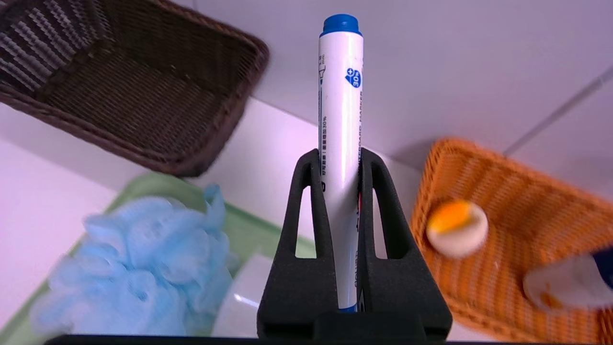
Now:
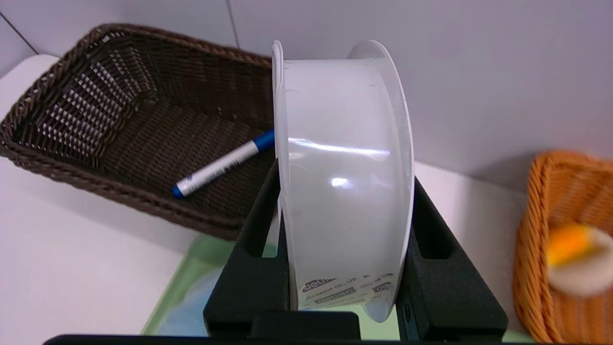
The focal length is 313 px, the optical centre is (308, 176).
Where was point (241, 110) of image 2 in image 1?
[194, 71]
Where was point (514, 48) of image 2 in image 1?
[419, 42]
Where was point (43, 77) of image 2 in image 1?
out of view
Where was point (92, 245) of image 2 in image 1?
[27, 176]
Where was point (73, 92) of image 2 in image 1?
[22, 23]
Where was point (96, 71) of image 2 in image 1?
[49, 8]
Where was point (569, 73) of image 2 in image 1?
[459, 69]
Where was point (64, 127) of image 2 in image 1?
[9, 57]
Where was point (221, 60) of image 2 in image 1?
[178, 18]
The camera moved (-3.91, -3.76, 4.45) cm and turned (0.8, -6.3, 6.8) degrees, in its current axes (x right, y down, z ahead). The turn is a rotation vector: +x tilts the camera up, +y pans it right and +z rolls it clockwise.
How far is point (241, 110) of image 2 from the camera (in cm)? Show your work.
Match in image 1: (194, 71)
Lens distortion: small
Corrected for the turn = (194, 71) rotated by (-0.8, 6.3, -6.8) degrees = (221, 91)
Disparity in x = 221 − 241 = -20 px
Pixels from centre = 221 − 308 = -87 px
Depth = (focal length × move right − pixels from centre × move ahead) / disparity = (313 × (-3.91) − (-87) × 4.45) / (-20) = (-1223.83 − (-387.15)) / (-20) = -836.68 / (-20) = 41.8 cm
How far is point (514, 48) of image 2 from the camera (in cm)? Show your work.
Match in image 1: (419, 42)
Lens distortion: small
Corrected for the turn = (419, 42) rotated by (-0.8, 6.3, -6.8) degrees = (441, 27)
Disparity in x = 441 − 514 = -73 px
Pixels from centre = 441 − 308 = 133 px
Depth = (focal length × move right − pixels from centre × move ahead) / disparity = (313 × (-3.91) − 133 × 4.45) / (-73) = (-1223.83 − 591.85) / (-73) = -1815.68 / (-73) = 24.9 cm
